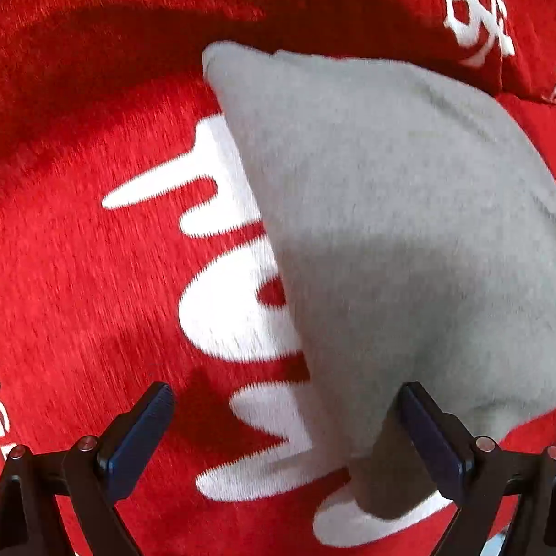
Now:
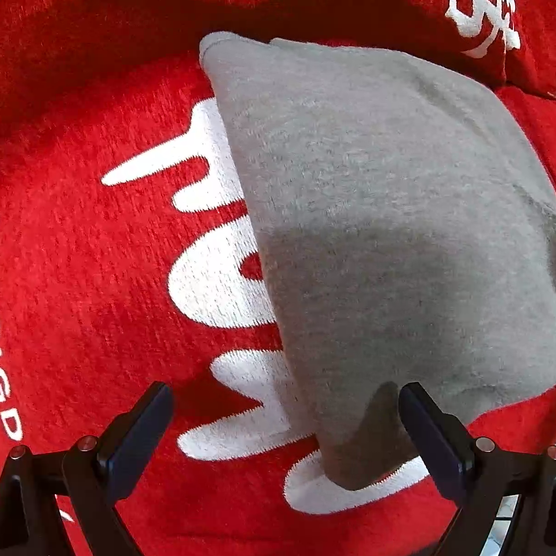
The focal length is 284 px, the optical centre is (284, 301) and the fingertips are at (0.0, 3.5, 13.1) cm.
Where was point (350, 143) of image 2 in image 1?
[367, 156]
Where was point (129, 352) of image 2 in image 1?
[138, 389]
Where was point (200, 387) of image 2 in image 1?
[218, 424]
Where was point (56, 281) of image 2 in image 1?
[56, 311]
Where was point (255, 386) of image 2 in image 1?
[280, 421]
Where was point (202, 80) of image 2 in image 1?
[204, 98]
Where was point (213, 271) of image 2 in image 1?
[228, 299]
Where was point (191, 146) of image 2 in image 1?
[196, 166]
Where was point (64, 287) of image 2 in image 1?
[65, 318]
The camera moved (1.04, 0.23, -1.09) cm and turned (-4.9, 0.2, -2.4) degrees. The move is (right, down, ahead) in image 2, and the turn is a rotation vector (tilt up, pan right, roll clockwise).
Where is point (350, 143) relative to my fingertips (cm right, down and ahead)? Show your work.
Same point in image 1: (367, 156)
Lens distortion: too large to triangulate
Estimated depth ~ 12.2 cm
Right of the camera ~ 3.3 cm
Down from the camera ~ -7.8 cm
Offset = (right, down, depth) - fingertips = (3.3, -7.8, 12.2) - (0.0, 3.5, 13.1) = (3.3, -11.3, -0.9) cm
Between the fingers? no
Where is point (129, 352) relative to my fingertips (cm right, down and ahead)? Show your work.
Same point in image 1: (138, 389)
Lens distortion: too large to triangulate
Estimated depth ~ 14.8 cm
Right of the camera ~ -9.1 cm
Down from the camera ~ 3.0 cm
Offset = (right, down, depth) - fingertips = (-9.1, 3.0, 14.8) - (0.0, 3.5, 13.1) = (-9.1, -0.5, 1.7) cm
Between the fingers? no
